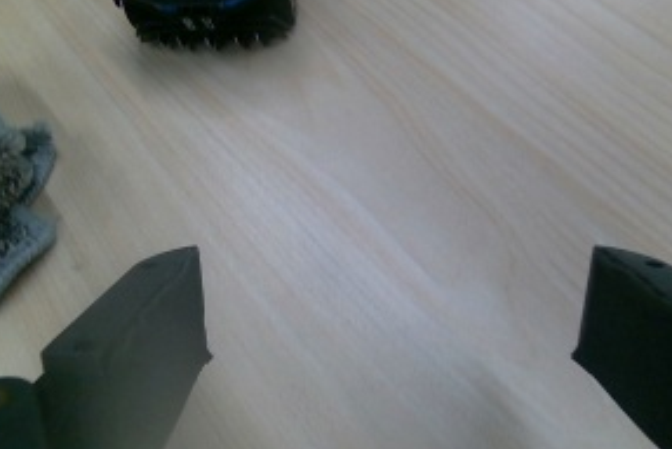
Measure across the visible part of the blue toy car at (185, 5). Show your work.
Actual size ≈ 6.2 cm
Opposite edges: (121, 5), (294, 5)
Apparent size = 294 - 121 = 173 px
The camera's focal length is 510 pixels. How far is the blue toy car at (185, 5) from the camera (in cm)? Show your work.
Depth = focal length * actual size / apparent size = 510 * 6.2 / 173 = 18.3 cm
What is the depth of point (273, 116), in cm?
18.5
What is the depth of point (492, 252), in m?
0.156
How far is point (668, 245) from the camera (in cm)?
15.5
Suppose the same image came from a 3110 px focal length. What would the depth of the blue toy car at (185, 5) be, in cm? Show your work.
Depth = focal length * actual size / apparent size = 3110 * 6.2 / 173 = 111.5 cm
